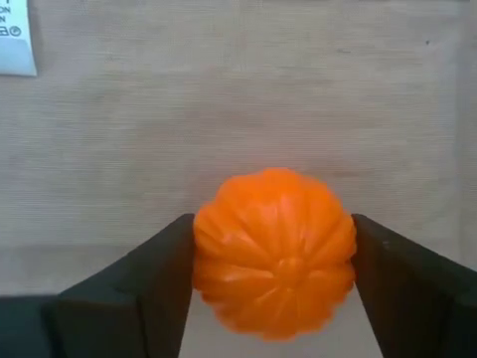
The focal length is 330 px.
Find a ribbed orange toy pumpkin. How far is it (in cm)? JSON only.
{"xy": [274, 229], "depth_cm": 8.4}
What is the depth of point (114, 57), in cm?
11.1
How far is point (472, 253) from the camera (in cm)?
12.8
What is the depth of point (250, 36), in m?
0.12
